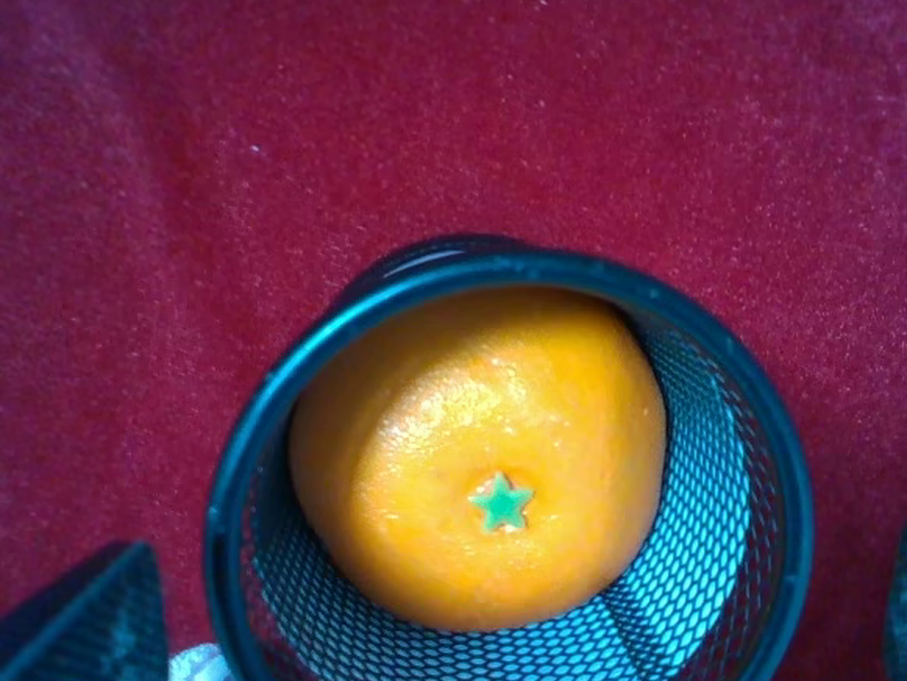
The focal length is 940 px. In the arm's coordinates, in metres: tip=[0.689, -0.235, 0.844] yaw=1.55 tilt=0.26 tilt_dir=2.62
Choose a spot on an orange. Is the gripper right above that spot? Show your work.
Orange: pixel (476, 447)
Where the gripper would land: (490, 491)
Offset right in the picture ≈ -0.002 m
Offset up in the picture ≈ 0.008 m
Picture right, in the arm's axes = (cos(yaw), sin(yaw)) = (cos(1.55), sin(1.55)) = (0.021, 1.000)
Picture up, in the arm's axes = (-sin(yaw), cos(yaw)) = (-1.000, 0.021)
Move = offset right * picture right + offset up * picture up = -0.002 * (0.021, 1.000) + 0.008 * (-1.000, 0.021) = (-0.008, -0.002) m
New position = tip + move = (0.689, -0.235) + (-0.008, -0.002) = (0.681, -0.237) m
Length of the move = sqrt((-0.008)^2 + (-0.002)^2) = 0.008 m
Lined up (within 0.02 m)? 0.008 < 0.02, so yes
